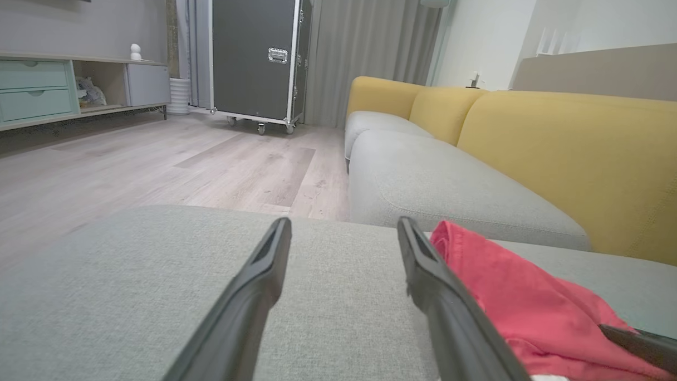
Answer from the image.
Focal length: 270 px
sensor-to-pixel <223, 368> distance (cm): 5.6
pixel <624, 126> compared to pixel <517, 304>, nearer: pixel <517, 304>
depth of pixel <151, 352> (cm): 18.1
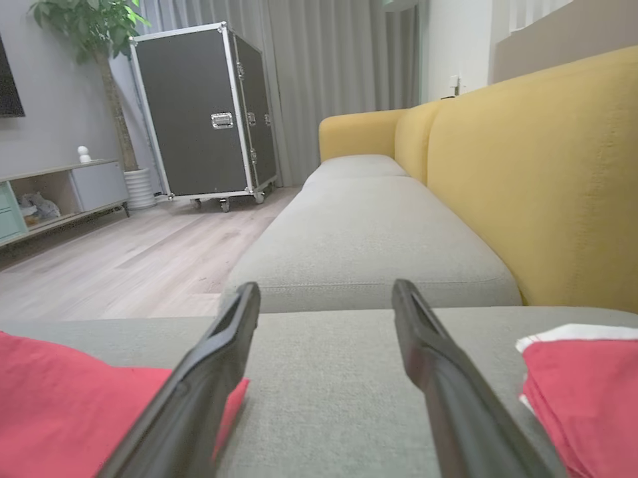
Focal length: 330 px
sensor-to-pixel <191, 298> distance (cm): 130.4
pixel <374, 32> compared to pixel <442, 20>, nearer: pixel <442, 20>
depth of pixel <288, 358> (cm): 31.7
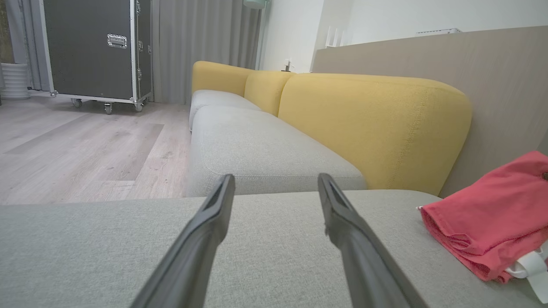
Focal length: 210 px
sensor-to-pixel <90, 126> distance (cm): 168.3
pixel <70, 157> compared to pixel <475, 268>, nearer: pixel <475, 268>
depth of pixel <510, 175> (cm): 31.7
